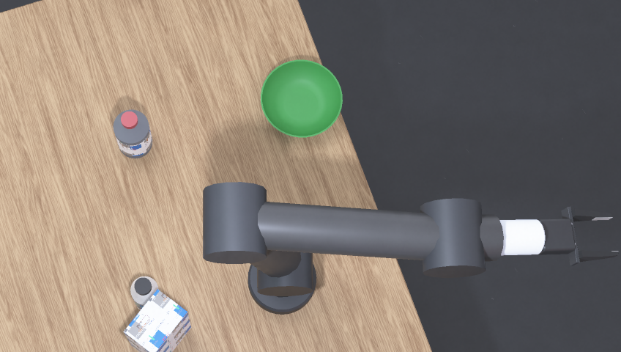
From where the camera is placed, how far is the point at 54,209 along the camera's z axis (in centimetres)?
239.4

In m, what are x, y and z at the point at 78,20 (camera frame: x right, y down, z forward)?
(-0.458, -0.306, 2.500)

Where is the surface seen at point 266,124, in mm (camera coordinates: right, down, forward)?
(-85, -101, 2462)

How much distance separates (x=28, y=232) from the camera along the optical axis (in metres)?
2.38

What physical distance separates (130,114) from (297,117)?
13.48 inches

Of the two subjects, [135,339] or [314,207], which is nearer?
[314,207]

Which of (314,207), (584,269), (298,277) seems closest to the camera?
(314,207)

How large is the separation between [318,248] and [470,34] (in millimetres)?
1718

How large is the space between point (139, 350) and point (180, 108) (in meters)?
0.48

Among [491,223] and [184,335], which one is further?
[184,335]

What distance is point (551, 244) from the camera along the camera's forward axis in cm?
200.9

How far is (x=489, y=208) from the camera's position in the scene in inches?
132.87

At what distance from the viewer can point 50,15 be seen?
2.50 metres

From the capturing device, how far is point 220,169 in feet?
7.98

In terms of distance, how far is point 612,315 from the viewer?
10.871ft

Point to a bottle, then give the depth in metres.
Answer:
(143, 290), 2.229 metres

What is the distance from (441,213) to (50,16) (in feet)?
3.21

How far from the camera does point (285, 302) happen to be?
233.4 centimetres
